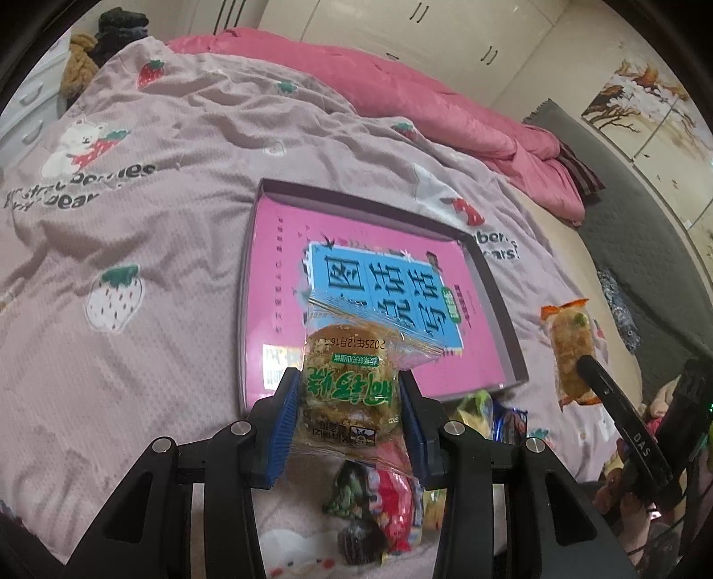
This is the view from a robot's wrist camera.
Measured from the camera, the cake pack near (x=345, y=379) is 10.1 centimeters away.
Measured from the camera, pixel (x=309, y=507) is 15.0 centimeters away.
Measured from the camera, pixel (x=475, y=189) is 50.3 centimeters away.
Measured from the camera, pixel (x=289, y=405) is 9.2 centimeters away.
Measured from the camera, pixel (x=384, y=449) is 9.4 centimeters away.
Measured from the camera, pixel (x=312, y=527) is 14.3 centimeters away.
